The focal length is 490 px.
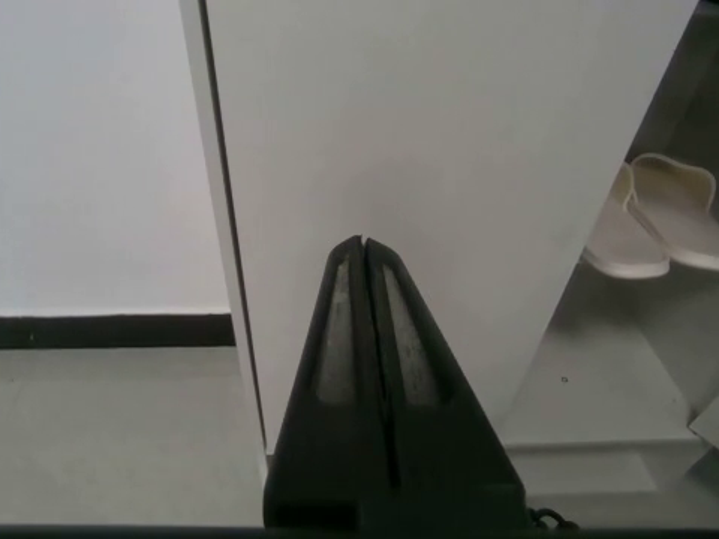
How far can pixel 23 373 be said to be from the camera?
0.656 m

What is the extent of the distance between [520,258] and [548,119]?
9.3cm

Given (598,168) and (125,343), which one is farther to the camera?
(125,343)

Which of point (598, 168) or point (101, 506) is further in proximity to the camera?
point (101, 506)

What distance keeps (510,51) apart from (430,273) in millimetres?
135

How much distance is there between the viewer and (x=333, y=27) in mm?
212

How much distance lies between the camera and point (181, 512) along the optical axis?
537mm

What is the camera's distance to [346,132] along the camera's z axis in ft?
0.803

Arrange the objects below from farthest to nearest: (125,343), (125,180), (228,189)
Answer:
(125,343) > (125,180) > (228,189)

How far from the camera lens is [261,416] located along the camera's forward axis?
1.307ft

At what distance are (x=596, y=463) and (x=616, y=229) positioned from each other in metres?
0.333

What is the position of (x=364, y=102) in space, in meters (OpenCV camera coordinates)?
(0.002, -0.080, 0.236)

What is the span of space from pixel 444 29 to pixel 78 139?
0.434m

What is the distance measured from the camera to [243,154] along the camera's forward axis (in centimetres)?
24.4

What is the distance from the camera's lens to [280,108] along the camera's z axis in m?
0.231

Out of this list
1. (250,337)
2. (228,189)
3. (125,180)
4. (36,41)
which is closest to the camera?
(228,189)

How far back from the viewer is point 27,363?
0.669 metres

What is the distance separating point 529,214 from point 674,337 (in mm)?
371

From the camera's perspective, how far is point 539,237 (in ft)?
1.012

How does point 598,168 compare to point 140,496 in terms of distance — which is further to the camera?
point 140,496

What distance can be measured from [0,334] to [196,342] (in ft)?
0.912

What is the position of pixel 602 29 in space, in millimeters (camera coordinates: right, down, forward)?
(109, -108, 230)

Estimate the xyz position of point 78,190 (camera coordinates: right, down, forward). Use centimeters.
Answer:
(-31.9, -8.9, 53.4)
